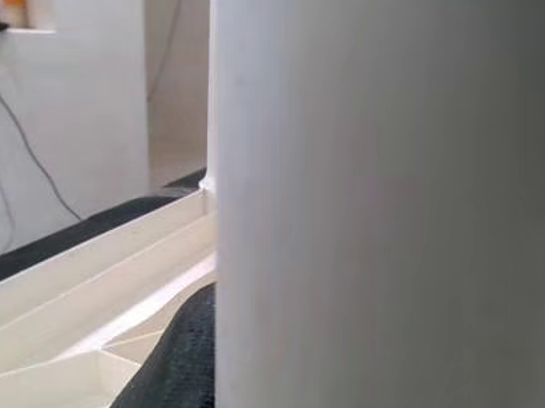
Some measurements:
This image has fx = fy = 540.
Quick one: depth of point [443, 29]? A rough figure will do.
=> 44 mm
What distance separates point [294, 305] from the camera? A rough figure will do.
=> 54 mm
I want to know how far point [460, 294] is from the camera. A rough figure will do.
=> 51 mm
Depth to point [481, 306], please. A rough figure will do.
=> 51 mm
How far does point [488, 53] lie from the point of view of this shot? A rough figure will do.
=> 44 mm
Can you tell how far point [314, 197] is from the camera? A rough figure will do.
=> 50 mm
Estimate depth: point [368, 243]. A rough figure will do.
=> 50 mm
